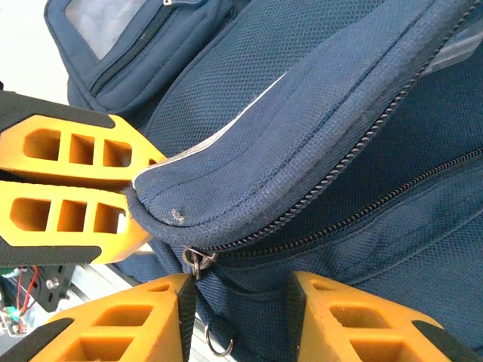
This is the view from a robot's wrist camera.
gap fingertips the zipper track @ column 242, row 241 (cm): 2.8
